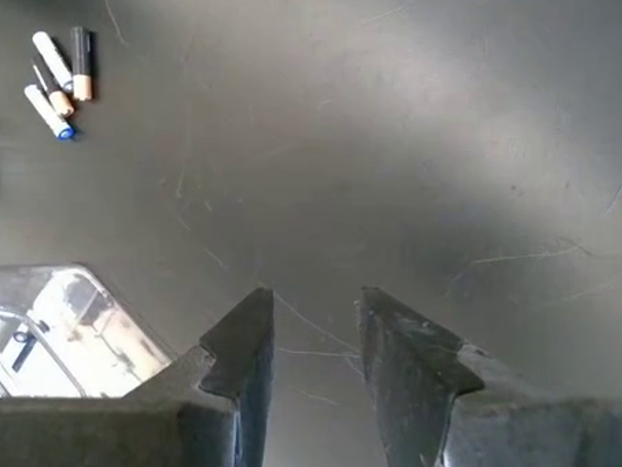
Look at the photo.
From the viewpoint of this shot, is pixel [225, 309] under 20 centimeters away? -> No
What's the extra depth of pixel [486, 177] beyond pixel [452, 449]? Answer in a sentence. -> Pixel [486, 177] is farther from the camera than pixel [452, 449] by 14.6 centimeters.
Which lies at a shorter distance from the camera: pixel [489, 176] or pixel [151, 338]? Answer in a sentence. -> Between pixel [489, 176] and pixel [151, 338], the one more in the foreground is pixel [489, 176].
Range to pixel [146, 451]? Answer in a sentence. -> Along the camera's viewing axis, pixel [146, 451] is 3.6 centimeters out.
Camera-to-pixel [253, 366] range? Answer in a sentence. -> Pixel [253, 366] is at a depth of 7.0 centimeters.
